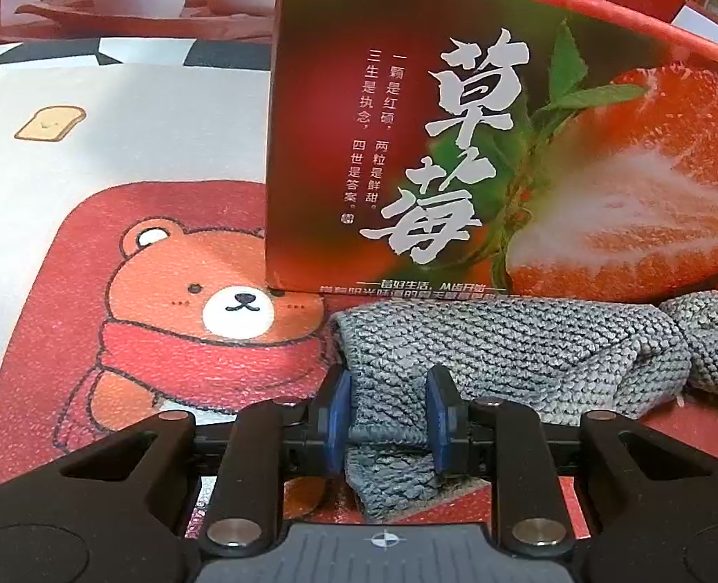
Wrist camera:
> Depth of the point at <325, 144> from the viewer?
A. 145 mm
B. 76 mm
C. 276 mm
A
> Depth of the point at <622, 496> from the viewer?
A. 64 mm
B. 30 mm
A
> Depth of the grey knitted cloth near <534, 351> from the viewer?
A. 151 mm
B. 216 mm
A
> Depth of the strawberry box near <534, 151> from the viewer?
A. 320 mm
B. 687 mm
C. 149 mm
C
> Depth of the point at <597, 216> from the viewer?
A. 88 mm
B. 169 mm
B
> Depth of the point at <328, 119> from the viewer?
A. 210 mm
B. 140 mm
B
